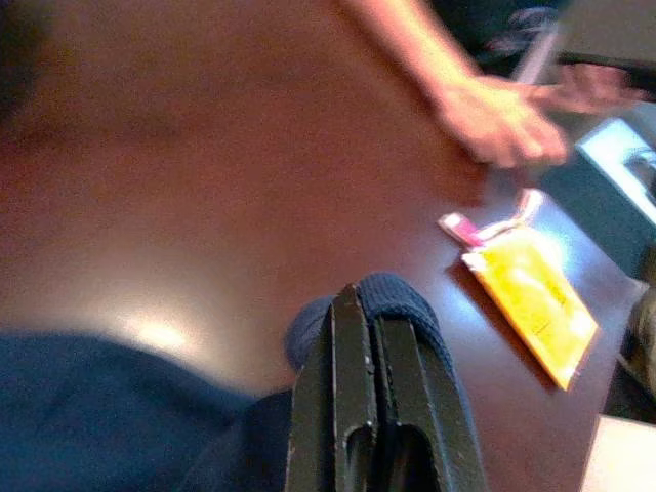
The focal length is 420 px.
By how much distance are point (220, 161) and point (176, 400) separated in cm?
16.9

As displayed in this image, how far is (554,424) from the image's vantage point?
11.86 inches

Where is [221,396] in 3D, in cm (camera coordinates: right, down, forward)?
(-5.6, 8.1, 21.6)

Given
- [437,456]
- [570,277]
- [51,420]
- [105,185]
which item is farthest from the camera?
[570,277]

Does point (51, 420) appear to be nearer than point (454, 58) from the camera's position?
Yes

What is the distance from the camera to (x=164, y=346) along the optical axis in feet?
0.713

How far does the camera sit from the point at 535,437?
0.289 metres

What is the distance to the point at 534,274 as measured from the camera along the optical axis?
0.366m

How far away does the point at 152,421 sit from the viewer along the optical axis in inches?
7.76

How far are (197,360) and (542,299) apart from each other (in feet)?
0.941

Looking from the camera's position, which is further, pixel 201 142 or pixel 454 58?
pixel 454 58

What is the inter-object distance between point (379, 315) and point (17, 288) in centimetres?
20.4

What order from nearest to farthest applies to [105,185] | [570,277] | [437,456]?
1. [437,456]
2. [105,185]
3. [570,277]

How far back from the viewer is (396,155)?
402 millimetres

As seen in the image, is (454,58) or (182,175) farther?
(454,58)

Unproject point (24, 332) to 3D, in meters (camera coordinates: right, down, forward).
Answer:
(-0.144, 0.044, 0.195)

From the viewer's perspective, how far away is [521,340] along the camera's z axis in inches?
13.07

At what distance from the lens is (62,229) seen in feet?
0.748

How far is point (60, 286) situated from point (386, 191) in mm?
253

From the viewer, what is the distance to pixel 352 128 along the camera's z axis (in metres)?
0.398

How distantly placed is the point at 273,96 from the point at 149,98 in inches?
4.39

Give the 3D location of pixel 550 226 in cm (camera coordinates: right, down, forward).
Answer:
(24.0, -1.6, 44.8)

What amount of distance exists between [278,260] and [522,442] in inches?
8.16
